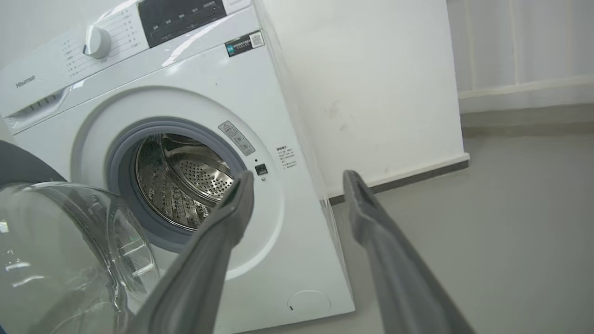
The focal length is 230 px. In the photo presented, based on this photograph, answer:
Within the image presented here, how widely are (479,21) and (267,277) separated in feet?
5.53

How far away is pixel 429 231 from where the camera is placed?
2.667 feet

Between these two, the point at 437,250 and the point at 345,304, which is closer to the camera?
the point at 345,304

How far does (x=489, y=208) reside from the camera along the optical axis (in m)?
0.81

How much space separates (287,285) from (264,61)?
53.0cm

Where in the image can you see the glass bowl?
(69, 250)

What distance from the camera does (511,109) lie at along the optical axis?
135.6 centimetres

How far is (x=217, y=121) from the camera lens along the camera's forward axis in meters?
0.46

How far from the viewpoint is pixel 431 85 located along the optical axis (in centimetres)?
94.7

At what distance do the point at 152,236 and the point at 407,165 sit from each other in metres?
1.03

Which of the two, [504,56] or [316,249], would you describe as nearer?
[316,249]

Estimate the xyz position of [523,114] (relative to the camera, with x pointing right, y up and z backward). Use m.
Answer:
(1.339, 0.297, -1.280)

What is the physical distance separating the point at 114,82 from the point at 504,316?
979 millimetres

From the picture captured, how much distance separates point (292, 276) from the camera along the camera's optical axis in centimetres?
57.5

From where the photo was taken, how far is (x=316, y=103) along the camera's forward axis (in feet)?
3.26

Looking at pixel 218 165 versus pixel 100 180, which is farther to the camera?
pixel 218 165

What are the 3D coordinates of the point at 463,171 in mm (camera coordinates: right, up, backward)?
(791, -32, -1057)

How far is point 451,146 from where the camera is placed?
1039mm
